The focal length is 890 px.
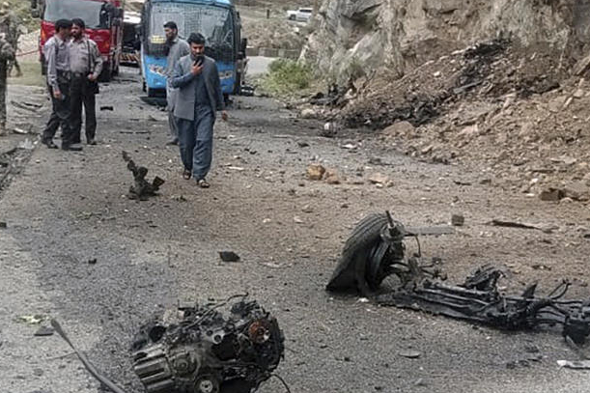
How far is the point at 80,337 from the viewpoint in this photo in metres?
5.20

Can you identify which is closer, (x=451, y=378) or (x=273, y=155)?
(x=451, y=378)

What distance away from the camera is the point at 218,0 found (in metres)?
22.2

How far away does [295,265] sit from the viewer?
7.15m

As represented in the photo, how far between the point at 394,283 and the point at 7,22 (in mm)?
15751

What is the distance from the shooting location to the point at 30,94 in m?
21.0

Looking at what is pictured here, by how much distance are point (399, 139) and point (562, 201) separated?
594 cm

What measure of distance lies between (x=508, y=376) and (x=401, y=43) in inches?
688

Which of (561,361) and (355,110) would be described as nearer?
(561,361)

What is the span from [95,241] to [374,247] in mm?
2649

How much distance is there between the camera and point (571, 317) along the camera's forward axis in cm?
540

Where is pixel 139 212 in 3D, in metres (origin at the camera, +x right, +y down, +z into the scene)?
(-1.54, 0.16, 8.83)

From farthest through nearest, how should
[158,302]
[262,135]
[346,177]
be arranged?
[262,135]
[346,177]
[158,302]

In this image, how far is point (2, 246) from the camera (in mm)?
7244

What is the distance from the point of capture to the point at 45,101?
64.8 feet

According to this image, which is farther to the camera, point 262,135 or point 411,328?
point 262,135

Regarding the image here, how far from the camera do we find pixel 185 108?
1053cm

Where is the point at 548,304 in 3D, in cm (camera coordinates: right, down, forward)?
(158, 67, 554)

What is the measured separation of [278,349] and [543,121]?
10370 millimetres

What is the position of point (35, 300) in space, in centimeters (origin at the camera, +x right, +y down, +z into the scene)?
(-172, 69, 588)

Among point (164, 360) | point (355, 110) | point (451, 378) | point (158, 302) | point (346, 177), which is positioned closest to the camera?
point (164, 360)

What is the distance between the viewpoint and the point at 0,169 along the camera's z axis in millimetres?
11271

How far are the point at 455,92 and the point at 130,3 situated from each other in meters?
42.3
